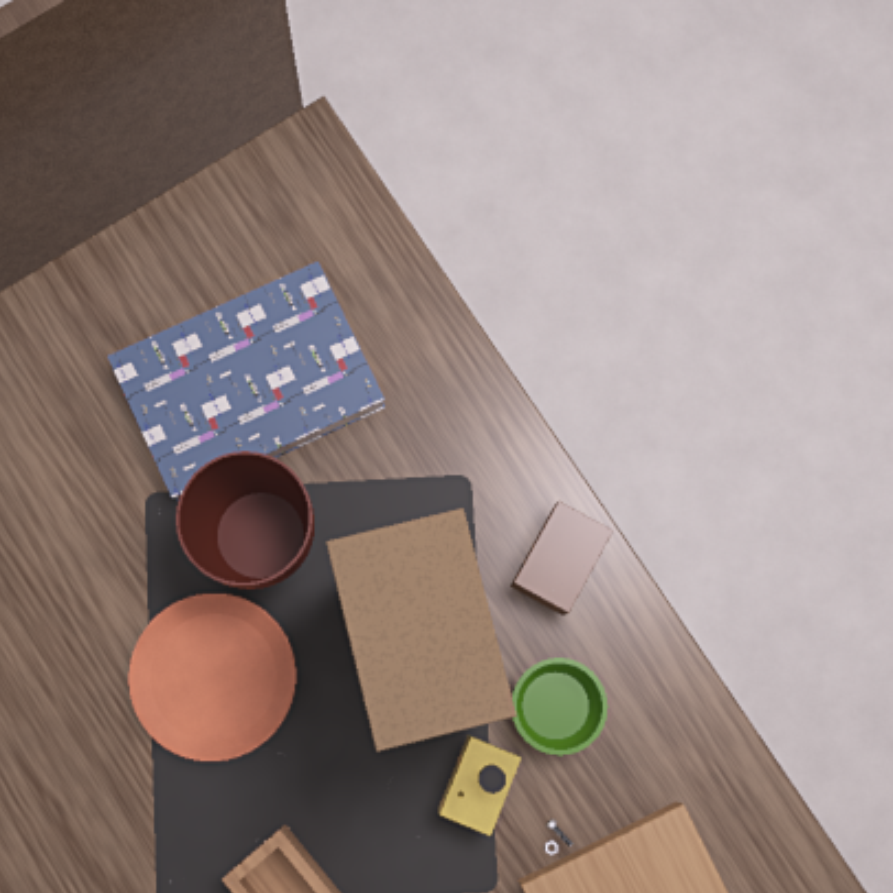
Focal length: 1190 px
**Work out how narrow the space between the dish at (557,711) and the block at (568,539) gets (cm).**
4

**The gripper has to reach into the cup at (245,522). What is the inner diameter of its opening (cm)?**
10

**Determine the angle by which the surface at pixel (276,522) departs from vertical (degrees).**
90

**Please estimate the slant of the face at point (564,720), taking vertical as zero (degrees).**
90

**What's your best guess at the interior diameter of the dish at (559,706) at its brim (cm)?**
7

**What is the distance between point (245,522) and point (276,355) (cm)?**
14

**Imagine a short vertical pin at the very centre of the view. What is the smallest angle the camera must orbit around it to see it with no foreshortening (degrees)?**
78

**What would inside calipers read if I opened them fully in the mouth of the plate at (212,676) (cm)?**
13

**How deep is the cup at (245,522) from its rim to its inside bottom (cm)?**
10

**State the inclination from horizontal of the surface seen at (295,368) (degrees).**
0

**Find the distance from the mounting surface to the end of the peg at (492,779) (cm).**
1

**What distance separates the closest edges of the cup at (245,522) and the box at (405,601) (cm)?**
3

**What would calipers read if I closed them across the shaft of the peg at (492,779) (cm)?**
2

